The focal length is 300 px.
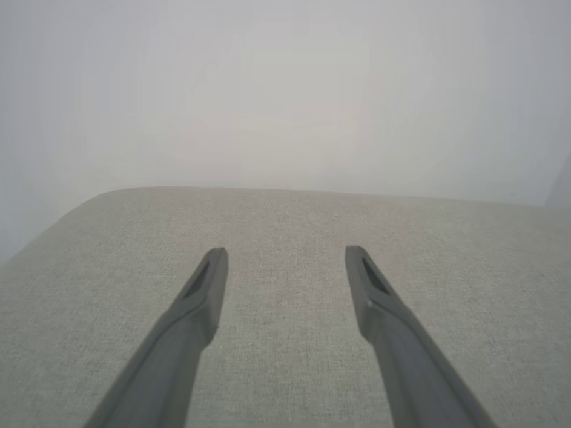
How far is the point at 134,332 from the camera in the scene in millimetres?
250

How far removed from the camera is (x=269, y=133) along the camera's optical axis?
0.656 metres

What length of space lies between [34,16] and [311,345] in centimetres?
75.9

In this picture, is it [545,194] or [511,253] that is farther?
[545,194]

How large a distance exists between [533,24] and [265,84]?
1.783ft

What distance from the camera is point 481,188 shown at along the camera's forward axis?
0.719m

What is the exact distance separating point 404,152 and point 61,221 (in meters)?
0.668

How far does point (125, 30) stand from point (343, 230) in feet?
1.851

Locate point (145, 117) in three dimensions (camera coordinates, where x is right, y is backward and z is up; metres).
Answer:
(-0.306, -0.641, 0.211)

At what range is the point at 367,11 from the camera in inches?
20.95

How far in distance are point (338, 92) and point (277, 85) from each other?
0.129 metres

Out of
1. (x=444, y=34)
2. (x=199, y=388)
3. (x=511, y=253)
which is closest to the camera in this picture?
(x=199, y=388)

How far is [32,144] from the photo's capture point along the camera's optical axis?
2.202 ft

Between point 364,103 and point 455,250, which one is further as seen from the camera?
point 364,103

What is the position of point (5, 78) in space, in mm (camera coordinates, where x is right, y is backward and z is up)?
(-591, -597, 286)

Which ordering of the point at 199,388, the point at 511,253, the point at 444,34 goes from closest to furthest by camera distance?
the point at 199,388
the point at 511,253
the point at 444,34

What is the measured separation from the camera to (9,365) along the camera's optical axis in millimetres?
225

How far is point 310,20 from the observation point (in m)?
0.542

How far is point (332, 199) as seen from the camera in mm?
477

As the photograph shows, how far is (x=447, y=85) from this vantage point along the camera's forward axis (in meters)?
0.602

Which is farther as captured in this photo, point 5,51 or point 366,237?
point 5,51

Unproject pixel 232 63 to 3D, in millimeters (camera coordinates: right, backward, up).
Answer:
(-106, -586, 303)

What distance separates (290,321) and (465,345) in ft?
0.486
